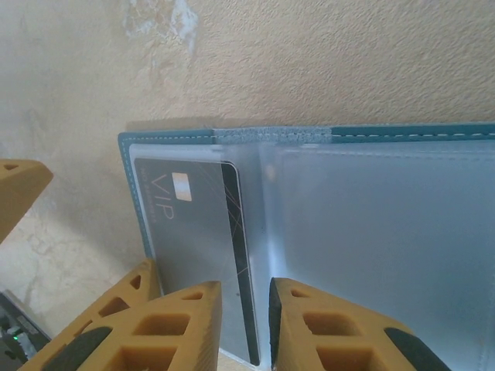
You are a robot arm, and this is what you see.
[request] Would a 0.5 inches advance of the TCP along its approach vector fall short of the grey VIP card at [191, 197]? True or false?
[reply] True
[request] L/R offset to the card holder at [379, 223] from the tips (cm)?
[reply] Right: 3.7 centimeters
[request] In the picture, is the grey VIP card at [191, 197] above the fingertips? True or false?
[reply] True
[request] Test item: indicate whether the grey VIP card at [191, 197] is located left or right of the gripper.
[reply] Left
